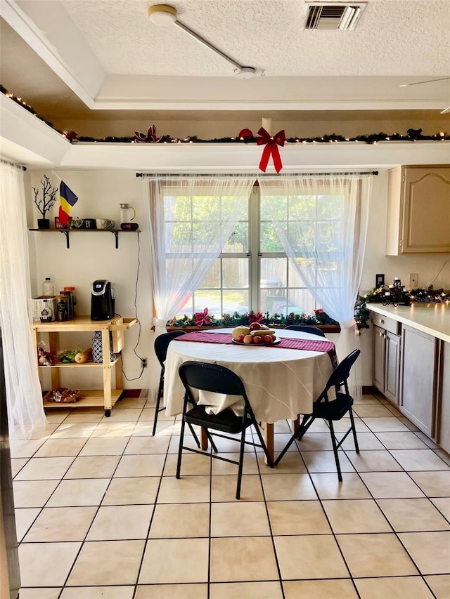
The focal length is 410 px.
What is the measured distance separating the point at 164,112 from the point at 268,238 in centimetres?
154

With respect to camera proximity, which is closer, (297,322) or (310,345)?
(310,345)

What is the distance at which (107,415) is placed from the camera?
3.78 metres

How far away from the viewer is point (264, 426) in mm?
3457

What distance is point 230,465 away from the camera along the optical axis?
2898 mm

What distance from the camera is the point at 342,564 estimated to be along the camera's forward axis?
6.49 feet

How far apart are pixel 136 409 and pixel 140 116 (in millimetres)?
2769

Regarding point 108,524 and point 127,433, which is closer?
point 108,524

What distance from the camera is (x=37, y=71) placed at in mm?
2857

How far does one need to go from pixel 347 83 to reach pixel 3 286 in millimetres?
3122

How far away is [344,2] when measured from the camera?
2.06 m

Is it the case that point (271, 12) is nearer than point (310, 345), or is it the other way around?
point (271, 12)

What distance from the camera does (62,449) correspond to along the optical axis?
317 cm

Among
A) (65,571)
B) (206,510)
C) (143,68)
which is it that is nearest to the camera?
(65,571)

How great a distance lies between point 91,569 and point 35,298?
271 cm

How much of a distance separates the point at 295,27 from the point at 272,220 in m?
1.87

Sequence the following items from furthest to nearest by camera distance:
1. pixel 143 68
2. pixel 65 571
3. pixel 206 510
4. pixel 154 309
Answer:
1. pixel 154 309
2. pixel 143 68
3. pixel 206 510
4. pixel 65 571

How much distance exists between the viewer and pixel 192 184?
3975 millimetres

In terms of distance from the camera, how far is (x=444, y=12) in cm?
223

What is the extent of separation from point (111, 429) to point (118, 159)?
2.37 metres

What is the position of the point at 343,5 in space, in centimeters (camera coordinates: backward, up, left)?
(-209, 149, -60)

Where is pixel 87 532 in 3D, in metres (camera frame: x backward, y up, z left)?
(-2.21, -1.26, 0.74)

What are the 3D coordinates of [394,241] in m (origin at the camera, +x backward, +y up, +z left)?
(-3.94, 0.56, -1.63)
